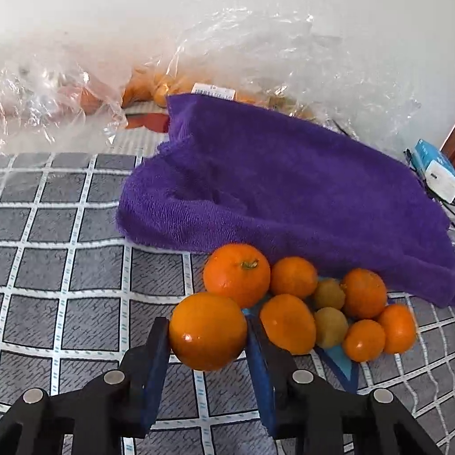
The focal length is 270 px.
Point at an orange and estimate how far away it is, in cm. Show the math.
Pixel: (237, 270)
Opposite edges: (209, 258), (268, 288)
Size in pixels = √((268 - 209)² + (288 - 258)²) = 66 px
Actual size ≈ 4.0 cm
Distance = focal length · actual size / size in pixels = 270 · 4.0 / 66 = 16.4 cm
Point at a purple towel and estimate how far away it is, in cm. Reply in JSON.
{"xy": [279, 184], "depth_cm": 26.3}
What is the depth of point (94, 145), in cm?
23.4
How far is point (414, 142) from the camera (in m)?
0.47
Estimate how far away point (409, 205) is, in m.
0.30
